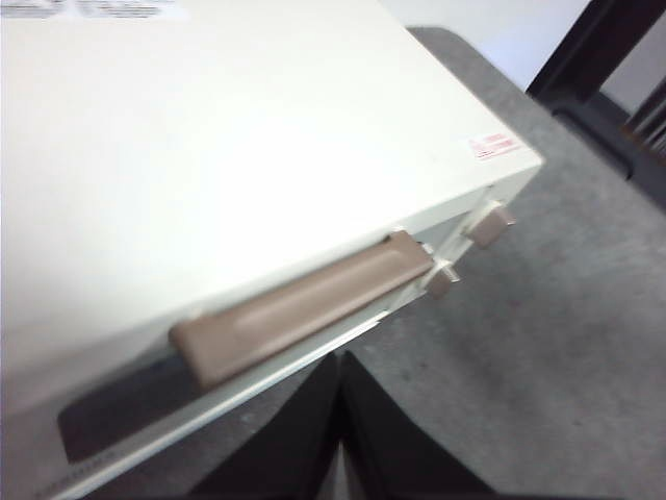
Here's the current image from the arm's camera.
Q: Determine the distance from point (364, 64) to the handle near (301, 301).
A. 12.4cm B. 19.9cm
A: B. 19.9cm
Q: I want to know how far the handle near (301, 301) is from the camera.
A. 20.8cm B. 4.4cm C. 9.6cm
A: A. 20.8cm
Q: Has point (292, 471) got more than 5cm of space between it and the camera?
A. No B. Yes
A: B. Yes
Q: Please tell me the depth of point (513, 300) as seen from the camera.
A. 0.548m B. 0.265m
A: A. 0.548m
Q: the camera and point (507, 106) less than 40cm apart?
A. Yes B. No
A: B. No
